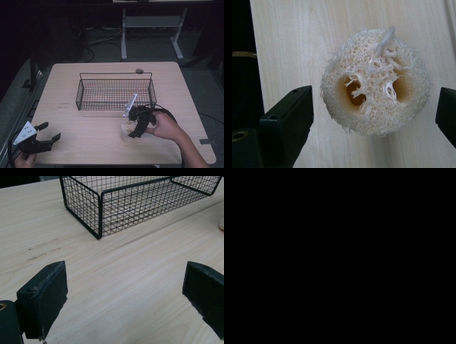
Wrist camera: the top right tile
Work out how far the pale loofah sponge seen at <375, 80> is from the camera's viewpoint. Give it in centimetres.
9.1 centimetres
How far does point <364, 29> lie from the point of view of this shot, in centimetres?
17.6 centimetres
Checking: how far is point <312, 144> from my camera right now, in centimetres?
17.9 centimetres
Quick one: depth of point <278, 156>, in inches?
2.7 inches
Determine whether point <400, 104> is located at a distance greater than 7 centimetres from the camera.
yes
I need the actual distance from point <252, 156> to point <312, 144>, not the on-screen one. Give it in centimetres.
13.2 centimetres
